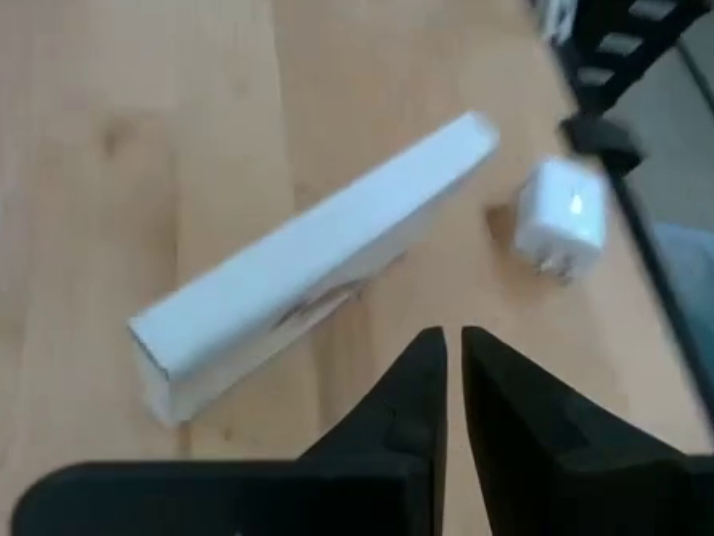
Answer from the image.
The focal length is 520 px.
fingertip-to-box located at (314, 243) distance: 44mm
